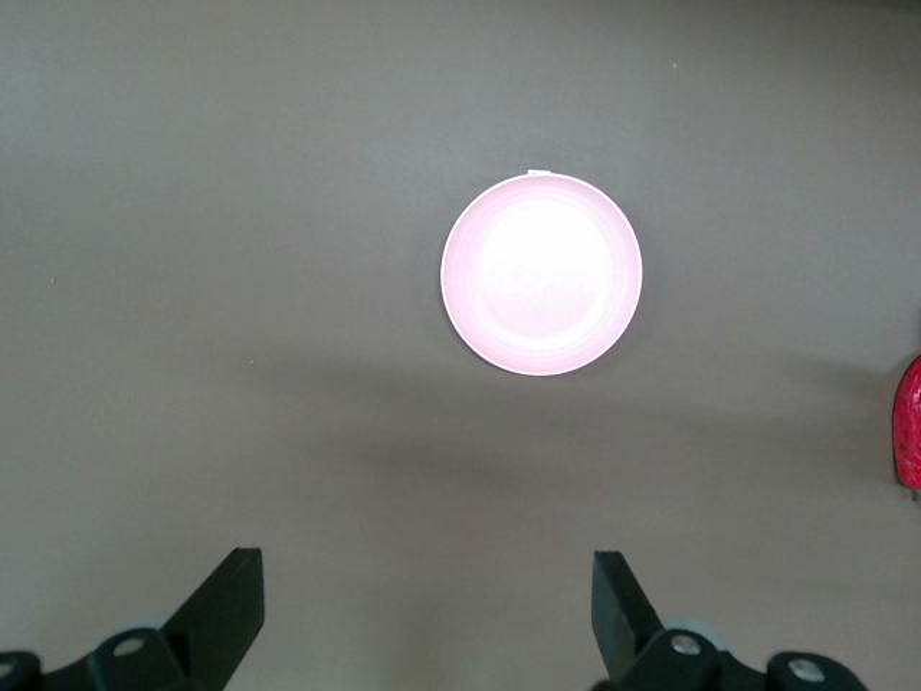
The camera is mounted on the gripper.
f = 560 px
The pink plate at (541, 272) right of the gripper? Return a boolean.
True

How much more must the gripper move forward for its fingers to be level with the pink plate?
412 mm.

